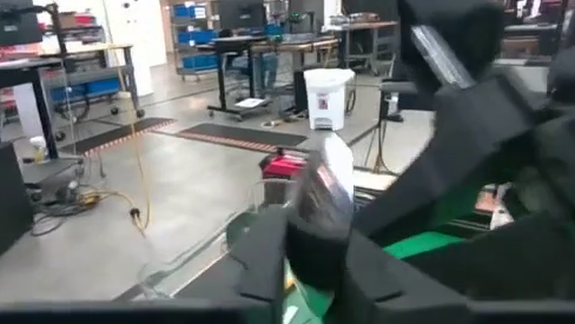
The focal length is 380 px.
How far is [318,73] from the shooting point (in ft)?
12.595

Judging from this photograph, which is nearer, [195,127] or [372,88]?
[195,127]

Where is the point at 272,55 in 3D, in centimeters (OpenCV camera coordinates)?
(-18.9, -132.5, 474.3)

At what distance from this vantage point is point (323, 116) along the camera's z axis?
12.960 ft

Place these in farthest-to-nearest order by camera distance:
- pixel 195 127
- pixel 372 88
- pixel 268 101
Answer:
pixel 372 88
pixel 268 101
pixel 195 127

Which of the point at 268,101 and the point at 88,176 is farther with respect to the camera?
the point at 268,101

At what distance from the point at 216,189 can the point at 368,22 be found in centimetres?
369.8

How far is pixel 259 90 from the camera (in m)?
4.862

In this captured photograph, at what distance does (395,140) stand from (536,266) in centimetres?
352.9

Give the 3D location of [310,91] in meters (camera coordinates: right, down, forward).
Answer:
(0.228, -0.719, 3.894)

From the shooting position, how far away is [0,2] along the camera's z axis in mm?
2407

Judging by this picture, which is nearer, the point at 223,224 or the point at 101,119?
the point at 223,224

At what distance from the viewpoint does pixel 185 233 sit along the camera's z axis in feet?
7.178

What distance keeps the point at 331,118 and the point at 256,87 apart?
4.388 ft

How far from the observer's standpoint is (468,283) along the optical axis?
114 mm

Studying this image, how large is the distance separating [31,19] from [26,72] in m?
0.398

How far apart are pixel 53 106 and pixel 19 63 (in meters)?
0.744

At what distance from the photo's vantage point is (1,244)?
2.003 m

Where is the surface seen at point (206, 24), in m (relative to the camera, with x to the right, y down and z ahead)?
(-1.243, -2.120, 5.755)

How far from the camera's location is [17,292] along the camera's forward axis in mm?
1721

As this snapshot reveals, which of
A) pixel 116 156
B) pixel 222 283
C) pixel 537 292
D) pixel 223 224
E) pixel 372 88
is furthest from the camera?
pixel 372 88

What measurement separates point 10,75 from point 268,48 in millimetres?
2707

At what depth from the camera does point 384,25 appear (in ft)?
17.672
